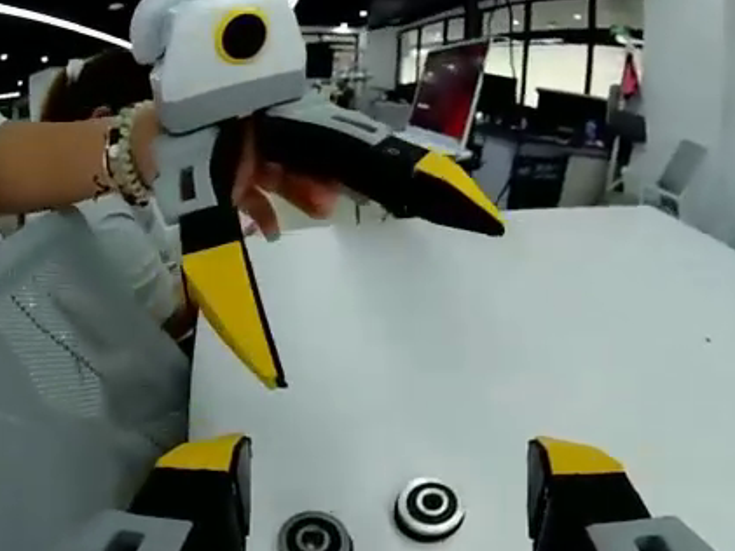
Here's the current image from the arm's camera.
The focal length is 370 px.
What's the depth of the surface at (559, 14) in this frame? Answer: 108.5 inches
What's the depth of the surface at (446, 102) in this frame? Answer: 28.0 inches
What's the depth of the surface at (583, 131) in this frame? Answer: 83.3 inches
